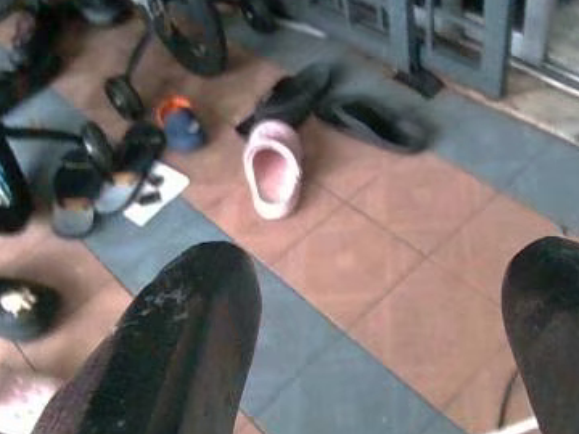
- Find the distance between point column 279, row 137 and the camera.
Options: 24.3 in | 85.3 in | 159.9 in | 45.5 in
- 45.5 in
- Could you check which is nearer to the camera, point column 457, row 399 or point column 177, row 166?
Options: point column 457, row 399 | point column 177, row 166
- point column 457, row 399
- From where this photo was taken, how far away is point column 504, row 98?
Options: 31.3 in | 14.0 in | 20.9 in | 46.8 in
- 46.8 in
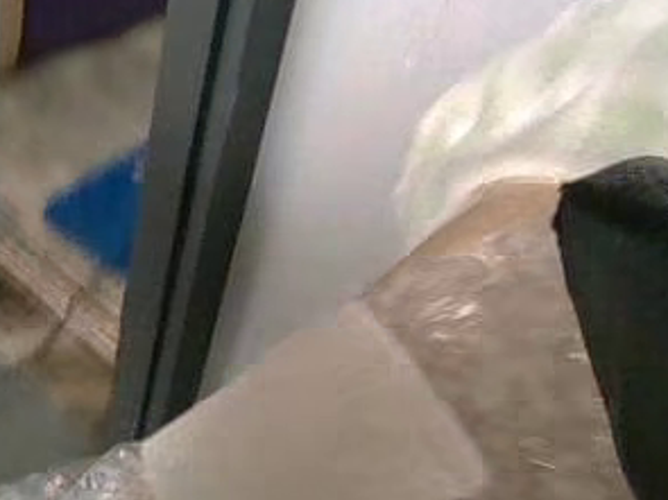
- Find the distance between point column 666, row 179 and the camera.
Options: 0.6 in | 2.1 in | 1.1 in | 3.9 in
- 3.9 in
- Could you check which is nearer to the camera, point column 630, row 424 or point column 356, row 64?
Options: point column 630, row 424 | point column 356, row 64
- point column 630, row 424
- From where this photo was taken, how far away is point column 250, row 145?
Options: 3.8 in | 7.5 in | 28.9 in | 14.8 in
- 28.9 in
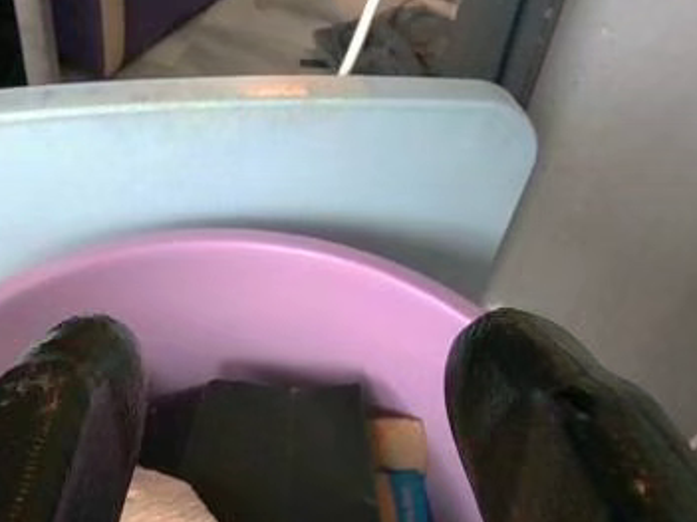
- Find the distance between point column 42, row 20 and the camera.
Options: 44.4 in | 27.7 in | 10.8 in | 17.3 in
- 44.4 in
- Could you check which is nearer to the camera, point column 612, row 22 or point column 189, row 90?
Options: point column 612, row 22 | point column 189, row 90
- point column 189, row 90
- From where this photo was taken, how far away is point column 672, row 473?
Options: 2.7 in | 5.4 in | 1.4 in | 0.7 in
- 2.7 in
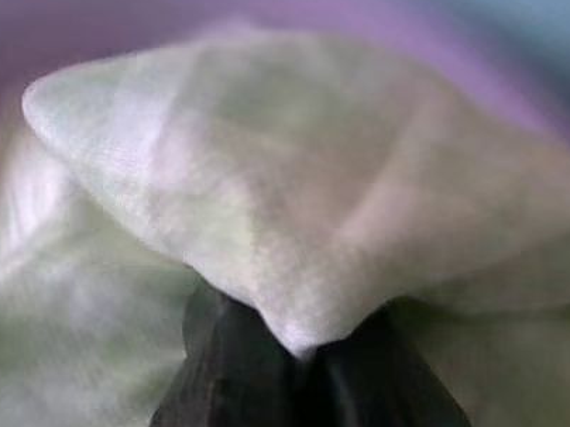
- Find the distance between point column 37, row 237 and the camera.
Options: 2.8 in | 4.4 in | 1.1 in | 1.7 in
- 4.4 in
- From where this photo was taken, how far away is point column 192, row 168?
Options: 9.7 in | 2.9 in | 6.5 in | 4.4 in
- 2.9 in
